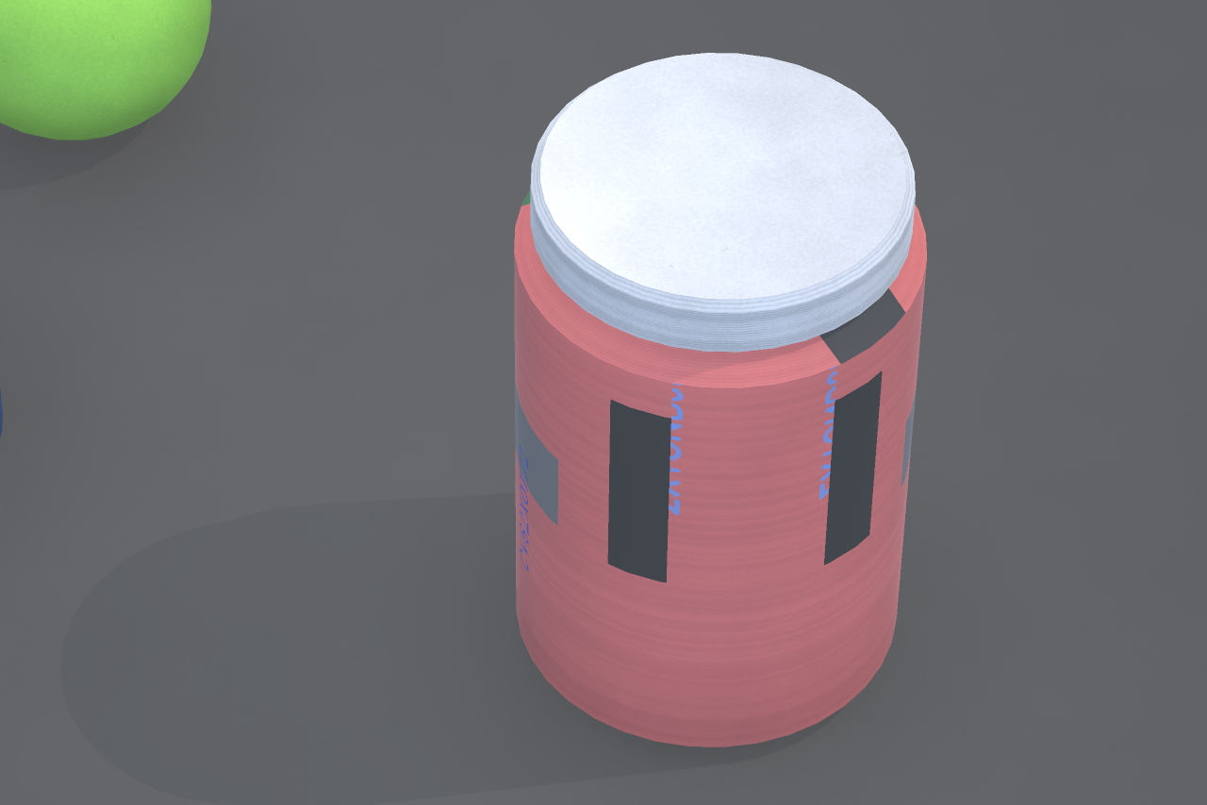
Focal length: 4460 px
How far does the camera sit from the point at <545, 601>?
The camera is 993 mm from the point at <545, 601>.
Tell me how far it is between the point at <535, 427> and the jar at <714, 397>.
That's roughly 56 mm.
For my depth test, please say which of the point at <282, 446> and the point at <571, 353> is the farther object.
The point at <282, 446>, I'd say.
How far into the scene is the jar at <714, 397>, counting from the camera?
Close to 918 mm.
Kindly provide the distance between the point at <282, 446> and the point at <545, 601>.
About 106 mm, straight-line.
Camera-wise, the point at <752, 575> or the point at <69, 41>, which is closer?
Looks like the point at <752, 575>.
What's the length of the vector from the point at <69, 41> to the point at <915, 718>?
Straight line: 274 mm.
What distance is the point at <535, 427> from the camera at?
Roughly 959 mm.
